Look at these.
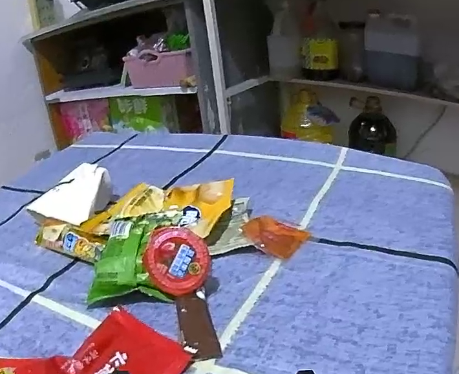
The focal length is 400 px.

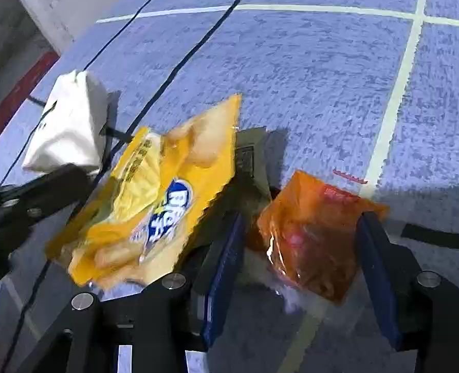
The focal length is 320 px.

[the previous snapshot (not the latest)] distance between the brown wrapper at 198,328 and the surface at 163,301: 4 centimetres
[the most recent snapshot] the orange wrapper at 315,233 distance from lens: 13 centimetres
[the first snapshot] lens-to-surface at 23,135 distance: 131 centimetres
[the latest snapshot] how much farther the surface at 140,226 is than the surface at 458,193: 4 centimetres
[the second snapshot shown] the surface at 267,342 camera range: 12 centimetres
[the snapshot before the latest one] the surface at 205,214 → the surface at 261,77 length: 95 centimetres
